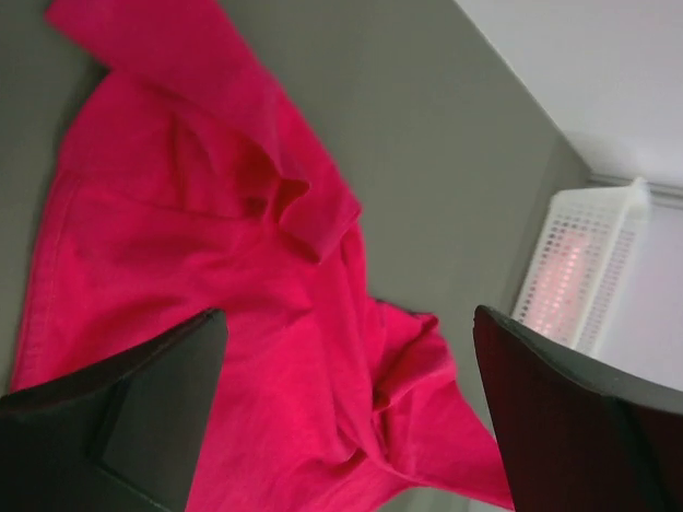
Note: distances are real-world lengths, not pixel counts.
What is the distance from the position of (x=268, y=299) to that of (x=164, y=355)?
0.18 meters

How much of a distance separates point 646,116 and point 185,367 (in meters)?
0.53

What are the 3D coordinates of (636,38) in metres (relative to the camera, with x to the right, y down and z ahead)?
(0.222, -0.163, 0.317)

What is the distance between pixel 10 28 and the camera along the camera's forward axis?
0.16 m

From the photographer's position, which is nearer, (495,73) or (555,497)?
(555,497)

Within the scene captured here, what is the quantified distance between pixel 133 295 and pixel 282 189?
102 millimetres

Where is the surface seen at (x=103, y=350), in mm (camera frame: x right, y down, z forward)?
(-122, 48, 217)

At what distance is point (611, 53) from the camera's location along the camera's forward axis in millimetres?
347

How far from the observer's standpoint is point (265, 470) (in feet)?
1.12

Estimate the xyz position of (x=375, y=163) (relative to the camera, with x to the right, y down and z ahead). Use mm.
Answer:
(26, -71, 328)

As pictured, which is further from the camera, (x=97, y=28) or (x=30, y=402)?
(x=97, y=28)

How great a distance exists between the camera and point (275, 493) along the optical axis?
36.1cm

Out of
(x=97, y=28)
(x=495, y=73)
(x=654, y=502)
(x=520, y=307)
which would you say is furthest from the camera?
(x=520, y=307)

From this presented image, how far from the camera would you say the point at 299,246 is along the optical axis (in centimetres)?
28.7

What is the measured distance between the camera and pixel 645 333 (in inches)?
28.74

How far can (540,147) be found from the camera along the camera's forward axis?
0.55 m

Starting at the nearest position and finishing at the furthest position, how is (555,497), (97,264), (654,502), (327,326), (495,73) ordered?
(654,502) → (555,497) → (97,264) → (327,326) → (495,73)

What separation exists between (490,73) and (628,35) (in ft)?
0.38

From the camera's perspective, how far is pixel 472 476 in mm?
525

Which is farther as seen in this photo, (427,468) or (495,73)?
(427,468)

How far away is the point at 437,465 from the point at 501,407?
0.47m

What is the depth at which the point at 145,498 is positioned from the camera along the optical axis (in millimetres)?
91

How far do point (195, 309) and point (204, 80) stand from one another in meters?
0.12
